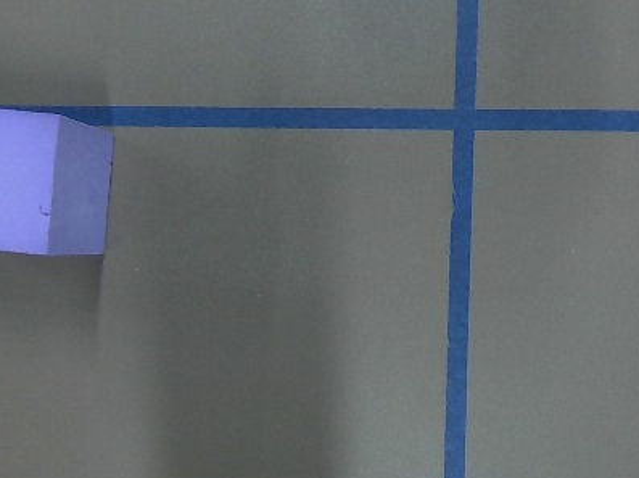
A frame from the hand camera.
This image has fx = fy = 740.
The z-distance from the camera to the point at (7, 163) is 0.321 metres.
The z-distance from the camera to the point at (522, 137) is 0.355 metres.
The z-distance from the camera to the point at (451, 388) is 0.357 metres.
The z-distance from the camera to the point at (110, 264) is 0.376 metres.
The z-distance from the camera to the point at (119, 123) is 0.377 metres.
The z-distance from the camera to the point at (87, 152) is 0.348 metres.
